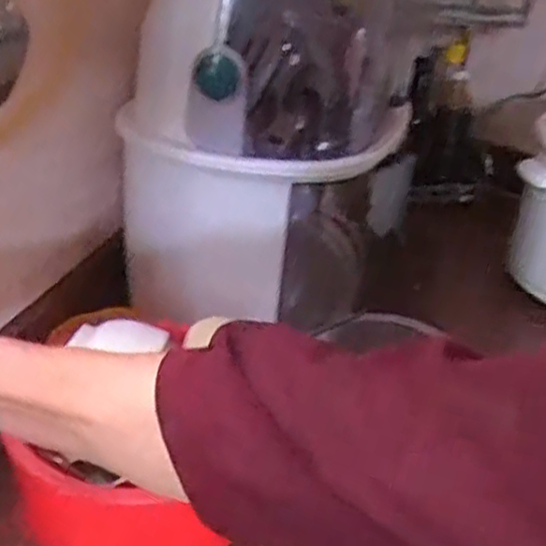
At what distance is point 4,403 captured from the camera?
14.49 inches

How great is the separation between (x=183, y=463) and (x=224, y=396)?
0.042 metres

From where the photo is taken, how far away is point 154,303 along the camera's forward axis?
0.745 m

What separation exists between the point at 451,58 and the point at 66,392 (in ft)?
3.100

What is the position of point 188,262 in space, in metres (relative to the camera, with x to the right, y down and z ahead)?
(-0.083, -0.010, 0.691)

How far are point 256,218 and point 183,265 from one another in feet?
0.348

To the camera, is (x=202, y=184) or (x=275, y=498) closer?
(x=275, y=498)

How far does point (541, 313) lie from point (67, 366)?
2.379 feet

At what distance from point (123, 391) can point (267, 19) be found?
15.63 inches

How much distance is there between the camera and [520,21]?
103.1 centimetres

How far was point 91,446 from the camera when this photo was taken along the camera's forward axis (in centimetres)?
35.8

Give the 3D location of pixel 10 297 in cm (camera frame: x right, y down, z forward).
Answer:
(-22.8, 2.1, 60.9)

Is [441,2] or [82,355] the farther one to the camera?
[441,2]

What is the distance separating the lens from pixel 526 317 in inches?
36.41

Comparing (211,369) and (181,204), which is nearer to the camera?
(211,369)

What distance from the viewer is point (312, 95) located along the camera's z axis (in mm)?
658

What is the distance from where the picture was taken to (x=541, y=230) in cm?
84.4

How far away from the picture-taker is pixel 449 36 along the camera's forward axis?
104.4 cm

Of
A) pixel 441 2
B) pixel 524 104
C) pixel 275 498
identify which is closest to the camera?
pixel 275 498

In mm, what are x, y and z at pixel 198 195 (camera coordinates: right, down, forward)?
(-68, -70, 634)

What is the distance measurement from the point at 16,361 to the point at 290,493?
16.2 centimetres

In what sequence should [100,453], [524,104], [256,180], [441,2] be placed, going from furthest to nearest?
[524,104]
[441,2]
[256,180]
[100,453]

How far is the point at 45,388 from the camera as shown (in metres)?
0.362
